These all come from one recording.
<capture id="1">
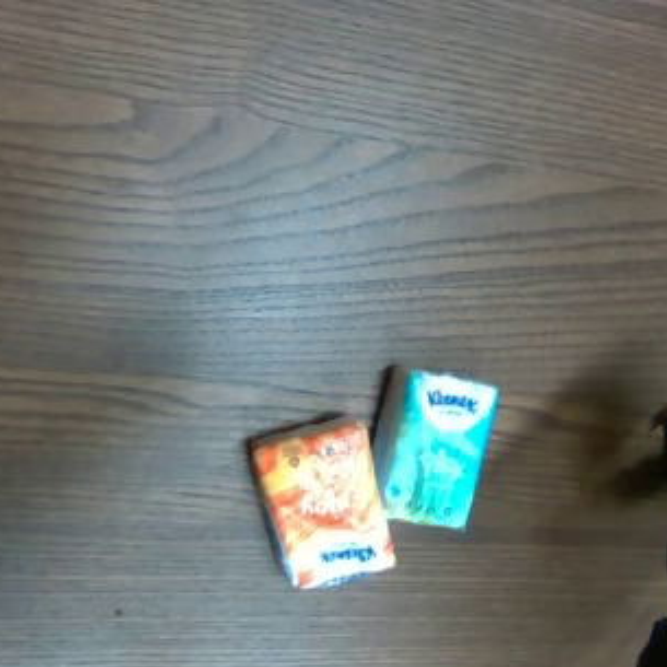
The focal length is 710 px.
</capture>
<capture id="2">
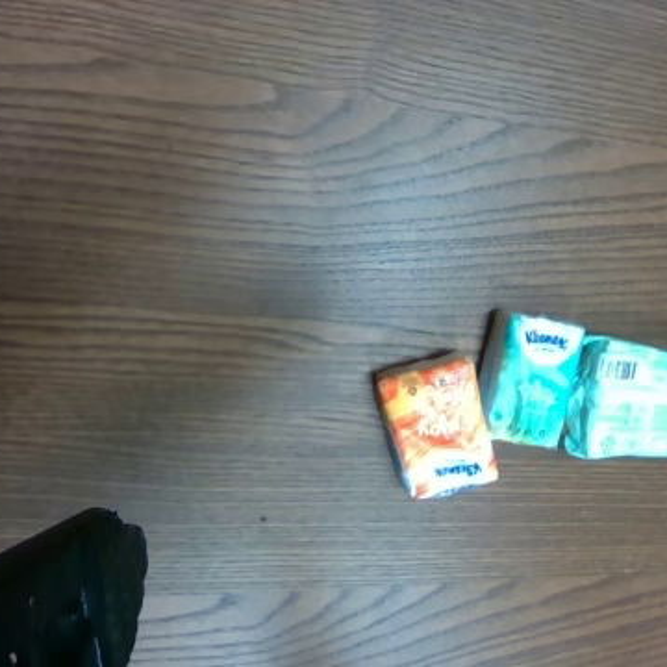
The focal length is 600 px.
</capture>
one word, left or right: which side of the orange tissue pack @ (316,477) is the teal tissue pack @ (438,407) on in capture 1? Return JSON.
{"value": "right"}
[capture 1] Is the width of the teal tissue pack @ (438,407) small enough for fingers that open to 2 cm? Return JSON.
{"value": false}
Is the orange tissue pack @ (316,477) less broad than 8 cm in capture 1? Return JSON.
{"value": true}
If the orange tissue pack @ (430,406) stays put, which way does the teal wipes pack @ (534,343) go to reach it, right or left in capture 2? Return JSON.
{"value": "left"}
